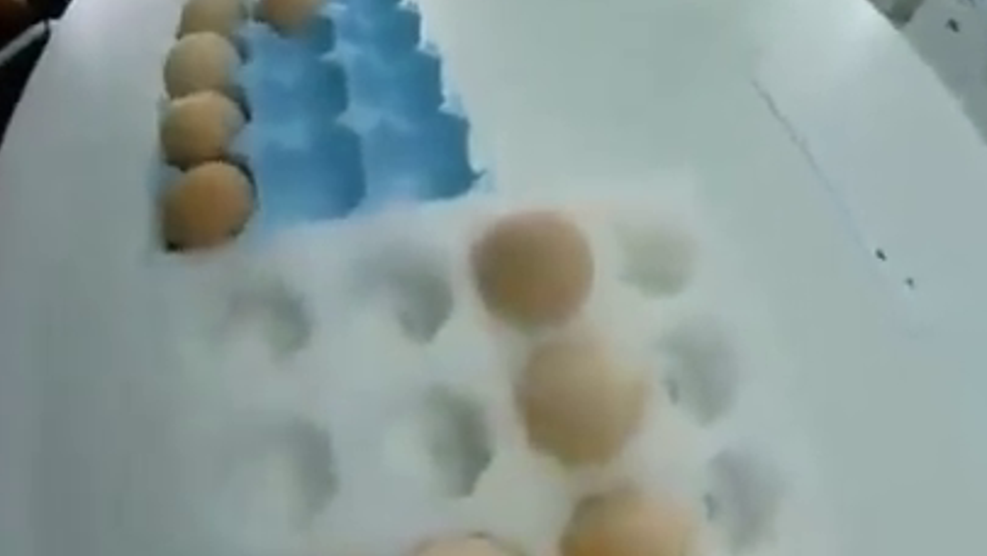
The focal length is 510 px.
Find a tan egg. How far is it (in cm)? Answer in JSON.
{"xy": [532, 257], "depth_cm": 17.0}
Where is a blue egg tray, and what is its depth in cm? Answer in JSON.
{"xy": [352, 130], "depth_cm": 20.0}
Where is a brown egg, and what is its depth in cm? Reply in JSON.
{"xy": [205, 208], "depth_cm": 17.3}
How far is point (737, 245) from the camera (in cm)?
23.8
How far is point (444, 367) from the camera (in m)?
0.17
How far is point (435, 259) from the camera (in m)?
0.18
